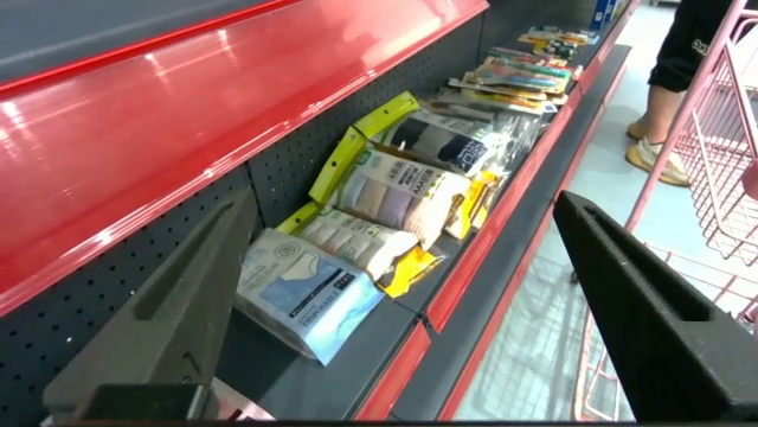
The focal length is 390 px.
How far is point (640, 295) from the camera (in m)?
0.09
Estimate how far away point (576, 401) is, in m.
0.89
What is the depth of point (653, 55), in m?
2.23
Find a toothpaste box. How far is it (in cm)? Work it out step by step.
Pixel: (309, 295)
Opposite edges: (275, 334), (328, 254)
Size in the image = sqrt((328 - 275)^2 + (334 - 254)^2) = 96 px
Actual size ≈ 12.4 cm
Distance from the camera = focal length * actual size / size in the image = 390 * 12.4 / 96 = 50.4 cm
